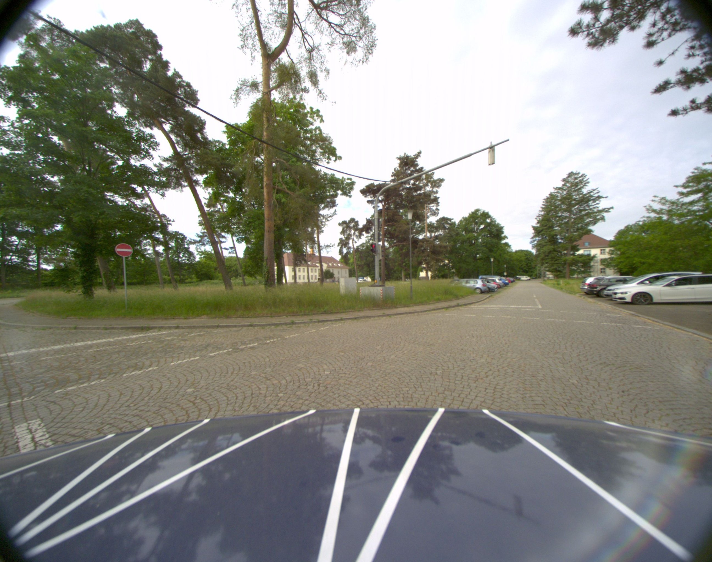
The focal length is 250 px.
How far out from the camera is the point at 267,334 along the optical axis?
27.7 ft

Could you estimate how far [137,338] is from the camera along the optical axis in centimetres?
819

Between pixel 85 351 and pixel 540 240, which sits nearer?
pixel 85 351

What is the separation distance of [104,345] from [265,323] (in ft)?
15.1

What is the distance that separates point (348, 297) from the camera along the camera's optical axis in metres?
13.0

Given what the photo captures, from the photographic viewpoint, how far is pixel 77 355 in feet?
20.4

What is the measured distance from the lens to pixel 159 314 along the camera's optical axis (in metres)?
10.9

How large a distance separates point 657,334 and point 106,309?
21.6m

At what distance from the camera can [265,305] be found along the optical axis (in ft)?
37.2

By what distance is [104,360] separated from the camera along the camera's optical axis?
574 centimetres

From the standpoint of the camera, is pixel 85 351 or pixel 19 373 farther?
pixel 85 351

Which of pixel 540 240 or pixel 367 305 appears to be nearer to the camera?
pixel 367 305

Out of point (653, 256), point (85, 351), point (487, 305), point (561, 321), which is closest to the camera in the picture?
point (85, 351)

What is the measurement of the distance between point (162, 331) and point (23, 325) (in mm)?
7361

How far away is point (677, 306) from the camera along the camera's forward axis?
12000 millimetres

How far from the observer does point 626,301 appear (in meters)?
12.9

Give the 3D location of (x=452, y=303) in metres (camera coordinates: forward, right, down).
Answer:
(15.18, 5.76, 1.21)

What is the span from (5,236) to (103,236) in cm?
6655

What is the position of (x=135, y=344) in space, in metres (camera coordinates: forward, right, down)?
(7.19, -6.39, 1.76)

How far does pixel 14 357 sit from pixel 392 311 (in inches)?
467

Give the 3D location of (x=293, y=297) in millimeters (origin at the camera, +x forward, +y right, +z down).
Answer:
(11856, -3036, 664)

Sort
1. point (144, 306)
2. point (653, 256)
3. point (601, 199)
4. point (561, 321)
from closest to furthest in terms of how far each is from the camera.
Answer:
point (561, 321), point (144, 306), point (653, 256), point (601, 199)

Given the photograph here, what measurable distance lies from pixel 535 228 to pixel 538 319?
80.1 m
